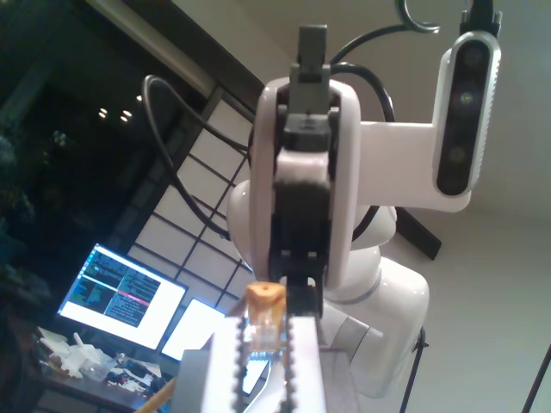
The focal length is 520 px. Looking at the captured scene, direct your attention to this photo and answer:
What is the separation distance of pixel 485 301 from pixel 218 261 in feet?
5.247

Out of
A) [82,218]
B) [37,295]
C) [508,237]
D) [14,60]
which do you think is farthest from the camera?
[508,237]

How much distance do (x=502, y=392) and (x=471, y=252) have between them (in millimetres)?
895

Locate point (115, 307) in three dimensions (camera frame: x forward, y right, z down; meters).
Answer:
(1.267, -0.386, 0.233)

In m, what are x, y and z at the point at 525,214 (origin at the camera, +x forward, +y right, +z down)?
(3.220, 1.514, 0.025)

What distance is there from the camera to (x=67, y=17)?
2.846 meters

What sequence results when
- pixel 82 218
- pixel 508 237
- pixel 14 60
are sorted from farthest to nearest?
pixel 508 237 → pixel 82 218 → pixel 14 60

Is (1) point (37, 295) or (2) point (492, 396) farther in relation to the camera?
(2) point (492, 396)

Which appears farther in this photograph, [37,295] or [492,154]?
[492,154]

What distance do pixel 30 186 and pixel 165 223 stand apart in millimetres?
736

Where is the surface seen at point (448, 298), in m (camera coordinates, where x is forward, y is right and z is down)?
(3.271, 1.062, 0.548)

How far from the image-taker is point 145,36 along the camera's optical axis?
290.3 centimetres

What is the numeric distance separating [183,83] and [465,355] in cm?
226.7

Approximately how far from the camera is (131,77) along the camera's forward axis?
3030 mm

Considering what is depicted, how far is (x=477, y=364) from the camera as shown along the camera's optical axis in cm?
293.0

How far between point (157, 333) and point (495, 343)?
87.98 inches

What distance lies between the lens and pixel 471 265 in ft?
10.800

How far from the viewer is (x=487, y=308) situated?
120.86 inches

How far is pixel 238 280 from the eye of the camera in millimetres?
3274

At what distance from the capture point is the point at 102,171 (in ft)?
9.853

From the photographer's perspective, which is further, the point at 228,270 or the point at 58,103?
the point at 228,270

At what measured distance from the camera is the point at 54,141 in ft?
9.466

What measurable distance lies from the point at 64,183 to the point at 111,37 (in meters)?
0.857
